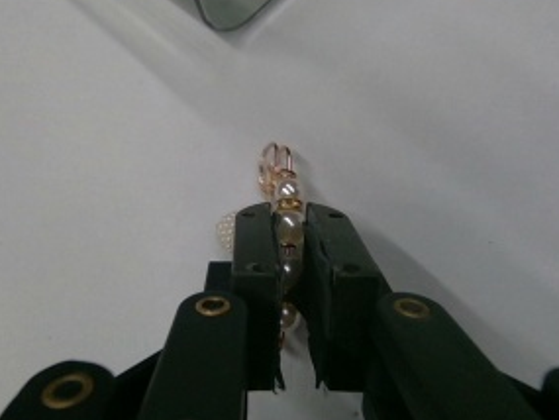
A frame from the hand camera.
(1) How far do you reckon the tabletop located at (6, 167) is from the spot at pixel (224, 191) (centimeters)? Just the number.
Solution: 7.8
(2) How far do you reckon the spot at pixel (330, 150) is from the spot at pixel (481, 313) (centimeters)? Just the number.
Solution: 5.8
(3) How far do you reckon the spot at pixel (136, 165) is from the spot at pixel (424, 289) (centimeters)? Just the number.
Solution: 9.1
